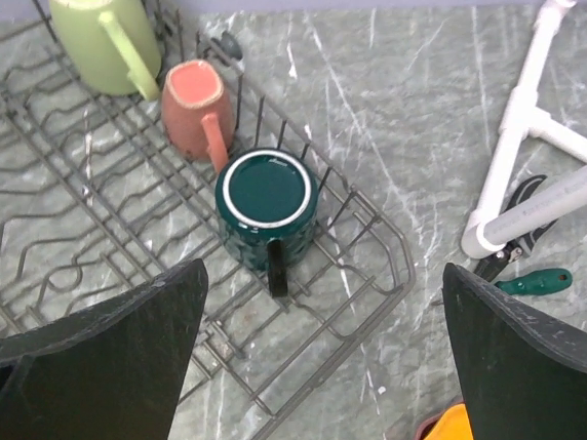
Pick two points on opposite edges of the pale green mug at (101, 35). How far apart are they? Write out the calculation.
Physical size ≈ 7.9 cm
Edges: (64, 50), (147, 18)
Size in pixels = √((147 - 64)² + (50 - 18)²) = 89 px
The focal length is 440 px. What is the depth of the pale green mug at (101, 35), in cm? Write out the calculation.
Distance = focal length × physical size / size in pixels = 440 × 7.9 / 89 = 39.1 cm
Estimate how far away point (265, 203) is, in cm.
35.2
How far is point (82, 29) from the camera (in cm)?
36.9
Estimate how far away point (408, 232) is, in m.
0.477
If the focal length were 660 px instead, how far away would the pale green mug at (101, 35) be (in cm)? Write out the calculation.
Distance = focal length × physical size / size in pixels = 660 × 7.9 / 89 = 58.6 cm
